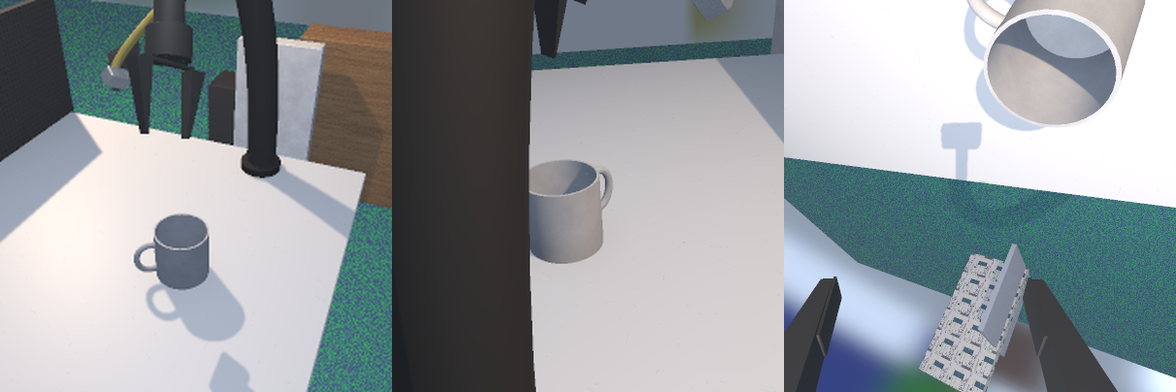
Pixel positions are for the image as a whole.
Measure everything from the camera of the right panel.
closest to lens, the mug located at (1056, 48) or point (1109, 239)	the mug located at (1056, 48)
the mug located at (1056, 48) distance from point (1094, 53)	3.2 cm
point (1094, 53) z-depth	30.5 cm
point (882, 25)–point (838, 47) distance	9.0 cm
lens-to-point (838, 47) distance	41.3 cm
point (1067, 8) depth	20.0 cm
point (882, 25) vs point (841, 113) farther	point (841, 113)
